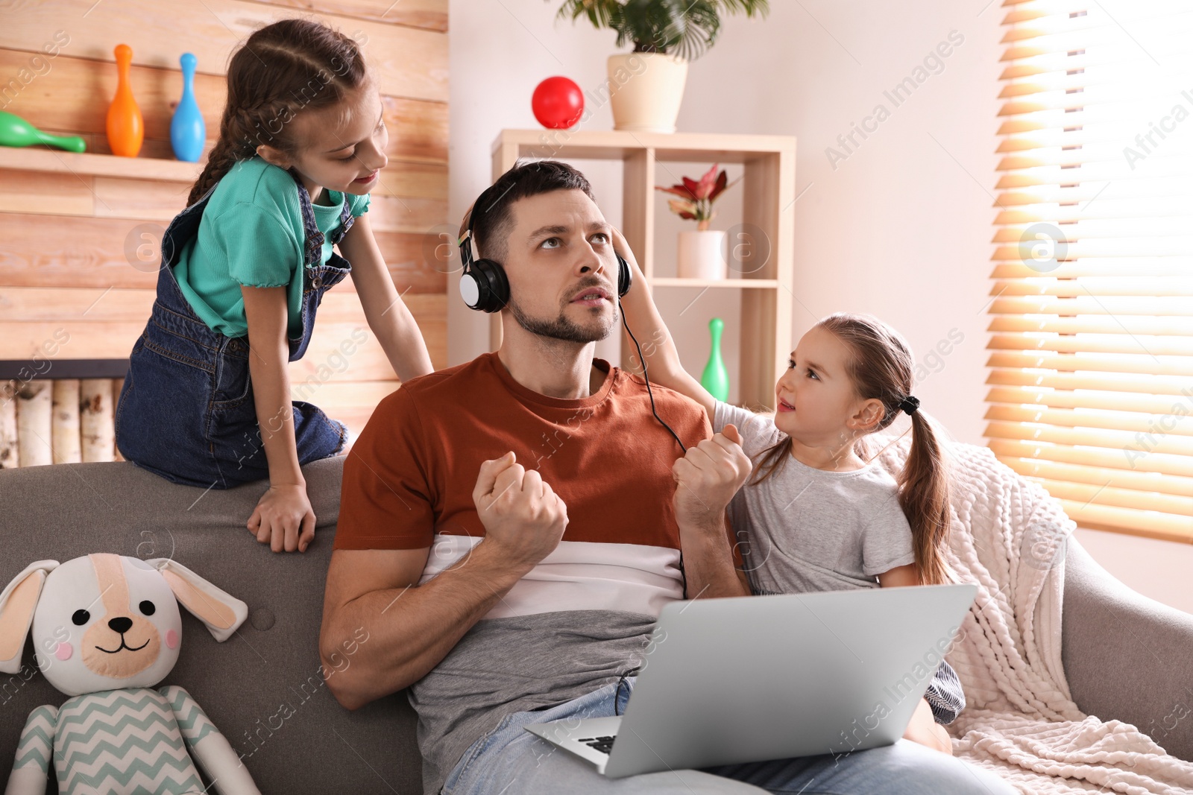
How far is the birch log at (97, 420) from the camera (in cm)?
252.1
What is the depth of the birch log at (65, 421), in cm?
247.5
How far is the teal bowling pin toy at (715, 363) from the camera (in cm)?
279.1
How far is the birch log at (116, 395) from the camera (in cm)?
254.1
